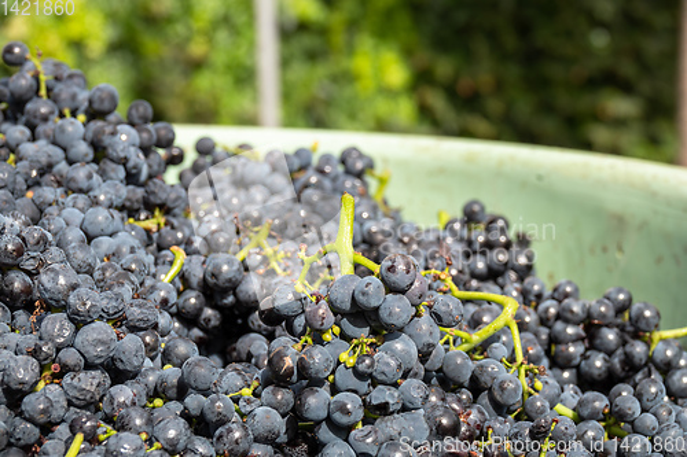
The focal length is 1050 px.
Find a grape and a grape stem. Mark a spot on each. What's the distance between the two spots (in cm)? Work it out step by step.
Grape: pixel (95, 342), depth ~ 32.4 cm
Grape stem: pixel (491, 327), depth ~ 36.1 cm
Offset in the image plane ~ 12.8 cm
Depth offset = 36.1 - 32.4 = 3.7 cm
Distance = sqrt(offset in the image plane**2 + depth offset**2) = sqrt(12.8**2 + 3.7**2) = 13.3 cm
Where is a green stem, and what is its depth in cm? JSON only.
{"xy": [335, 246], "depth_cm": 35.3}
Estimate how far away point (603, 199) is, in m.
0.472
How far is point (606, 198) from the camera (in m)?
0.471
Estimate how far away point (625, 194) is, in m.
0.464
